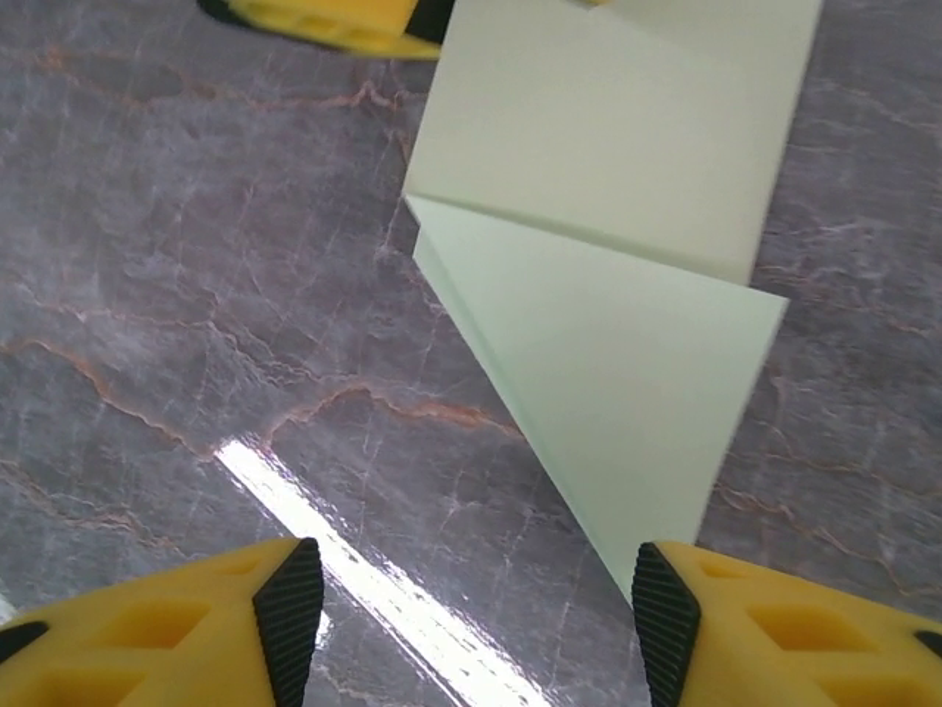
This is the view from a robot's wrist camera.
The Euclidean distance from the gripper fingertips to the pale green paper @ (623, 124) is 124 mm.
